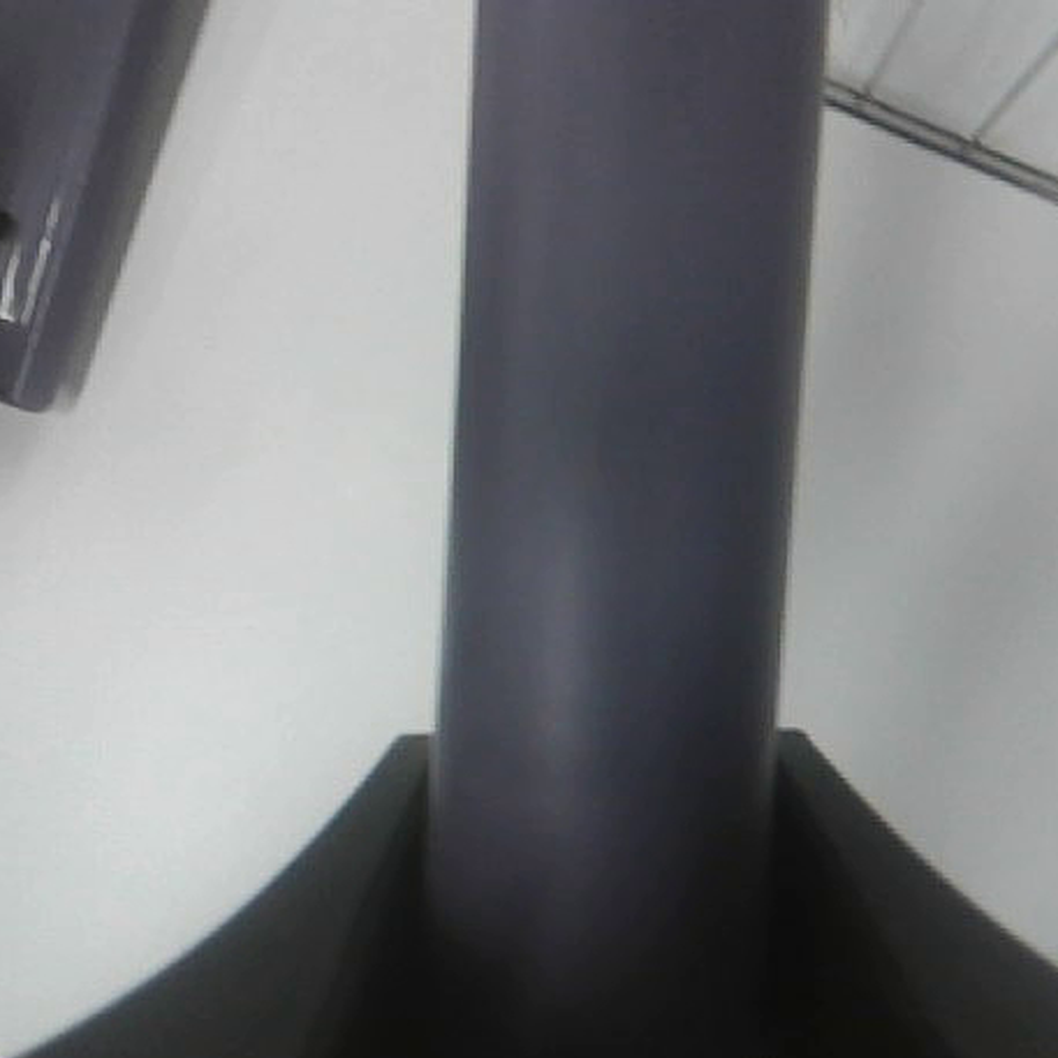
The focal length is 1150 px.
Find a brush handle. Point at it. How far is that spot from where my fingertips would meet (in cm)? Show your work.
Where the fingertips would meet: at (594, 816), depth ≈ 12.0 cm
Brush handle: at (626, 466), depth ≈ 9.3 cm
Ahead = object depth - fingertip depth = 9.3 - 12.0 = -2.7 cm
Right of the fingertips ≈ 0.2 cm
Down from the fingertips ≈ -3.5 cm
Total distance = sqrt(ahead^2 + right^2 + down^2) = sqrt((-2.7)^2 + 0.2^2 + (-3.5)^2) = 4.4 cm
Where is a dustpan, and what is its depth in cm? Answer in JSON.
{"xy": [52, 209], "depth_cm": 35.2}
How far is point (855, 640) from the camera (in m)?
0.36
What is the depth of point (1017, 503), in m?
0.36
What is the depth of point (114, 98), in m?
0.35
